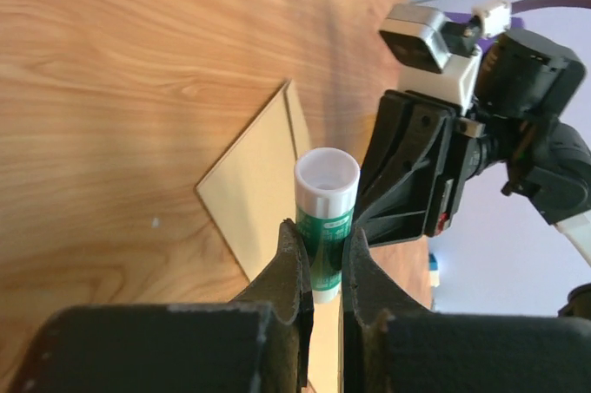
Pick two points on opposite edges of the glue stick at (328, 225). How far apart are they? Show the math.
True size ≈ 1.7 cm
Edge pixels: (296, 225), (350, 225)
Apparent size = 350 − 296 = 54 px
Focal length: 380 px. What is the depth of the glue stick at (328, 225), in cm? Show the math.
Depth = focal length × true size / apparent size = 380 × 1.7 / 54 = 12.0 cm
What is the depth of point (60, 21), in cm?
9.9
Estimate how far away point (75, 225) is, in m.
0.10
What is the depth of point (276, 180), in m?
0.20
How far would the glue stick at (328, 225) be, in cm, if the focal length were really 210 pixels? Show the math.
Depth = focal length × true size / apparent size = 210 × 1.7 / 54 = 6.6 cm
